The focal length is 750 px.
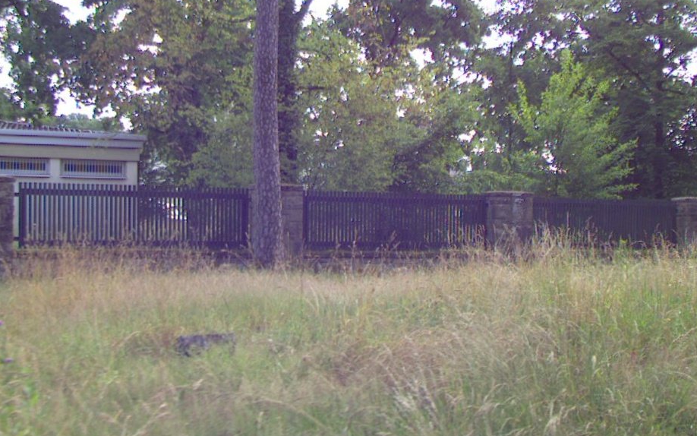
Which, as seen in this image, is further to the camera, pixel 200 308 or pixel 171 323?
pixel 200 308

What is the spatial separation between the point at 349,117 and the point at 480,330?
13701 millimetres

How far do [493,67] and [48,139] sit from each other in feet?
79.9

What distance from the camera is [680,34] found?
32.6 m

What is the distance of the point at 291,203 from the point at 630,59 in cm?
2147

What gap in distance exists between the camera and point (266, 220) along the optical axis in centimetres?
1544

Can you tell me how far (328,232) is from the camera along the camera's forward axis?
808 inches

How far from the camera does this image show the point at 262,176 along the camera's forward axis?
51.1ft

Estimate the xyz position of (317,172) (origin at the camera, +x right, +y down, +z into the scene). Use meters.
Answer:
(-0.83, -1.11, 19.36)

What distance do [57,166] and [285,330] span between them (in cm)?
1860

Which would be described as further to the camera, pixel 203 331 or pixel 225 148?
pixel 225 148

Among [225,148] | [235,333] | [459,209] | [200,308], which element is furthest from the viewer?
[225,148]

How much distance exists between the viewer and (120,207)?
2359 cm

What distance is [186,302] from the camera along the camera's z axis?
761 cm

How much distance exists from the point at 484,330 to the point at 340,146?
42.3ft

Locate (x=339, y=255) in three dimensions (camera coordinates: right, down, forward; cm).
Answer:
(-25, 82, 1706)

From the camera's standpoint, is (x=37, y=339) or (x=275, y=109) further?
(x=275, y=109)

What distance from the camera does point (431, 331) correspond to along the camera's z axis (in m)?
6.95

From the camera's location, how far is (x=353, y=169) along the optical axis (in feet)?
74.4

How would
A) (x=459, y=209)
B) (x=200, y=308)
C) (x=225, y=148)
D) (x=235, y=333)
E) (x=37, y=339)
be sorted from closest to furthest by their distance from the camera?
1. (x=37, y=339)
2. (x=235, y=333)
3. (x=200, y=308)
4. (x=459, y=209)
5. (x=225, y=148)

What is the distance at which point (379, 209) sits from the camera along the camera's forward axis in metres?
19.9

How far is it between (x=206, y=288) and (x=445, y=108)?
514 inches

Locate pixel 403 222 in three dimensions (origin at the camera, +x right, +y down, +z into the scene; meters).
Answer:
(1.32, 0.11, 18.73)
